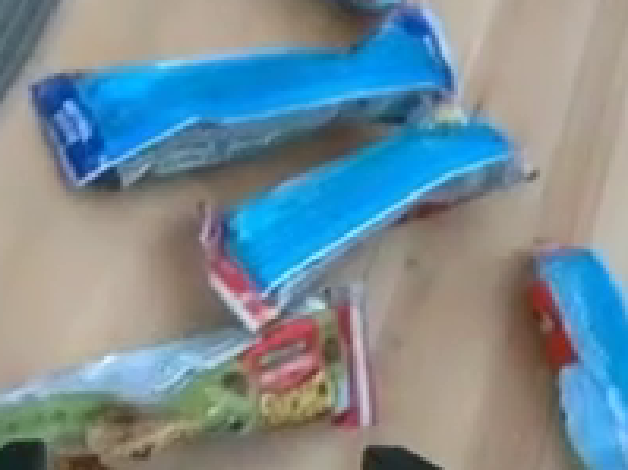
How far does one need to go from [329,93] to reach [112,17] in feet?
0.216

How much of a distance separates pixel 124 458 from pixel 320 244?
0.086m

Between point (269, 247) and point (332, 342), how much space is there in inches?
1.23

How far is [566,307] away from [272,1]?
0.446ft

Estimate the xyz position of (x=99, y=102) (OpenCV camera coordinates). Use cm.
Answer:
(-5.8, -3.5, 27.0)

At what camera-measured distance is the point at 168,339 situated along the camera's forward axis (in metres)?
0.276

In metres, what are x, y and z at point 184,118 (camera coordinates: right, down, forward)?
(-0.035, -0.031, 0.271)

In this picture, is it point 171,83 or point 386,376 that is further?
point 386,376

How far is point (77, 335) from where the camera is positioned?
0.852ft

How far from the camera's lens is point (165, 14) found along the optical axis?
1.005 feet

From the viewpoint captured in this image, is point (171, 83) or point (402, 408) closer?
point (171, 83)

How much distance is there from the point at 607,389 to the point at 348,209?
112 millimetres

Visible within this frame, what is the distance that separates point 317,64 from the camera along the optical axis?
29.9 centimetres

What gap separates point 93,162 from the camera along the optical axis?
26.6cm

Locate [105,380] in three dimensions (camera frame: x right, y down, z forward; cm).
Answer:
(-5.1, 3.5, 24.2)

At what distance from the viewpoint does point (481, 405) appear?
1.118 feet

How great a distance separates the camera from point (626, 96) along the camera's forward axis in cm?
43.3

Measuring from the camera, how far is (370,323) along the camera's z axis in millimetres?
323

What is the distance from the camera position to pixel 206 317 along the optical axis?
0.286 metres

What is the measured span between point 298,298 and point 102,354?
56mm
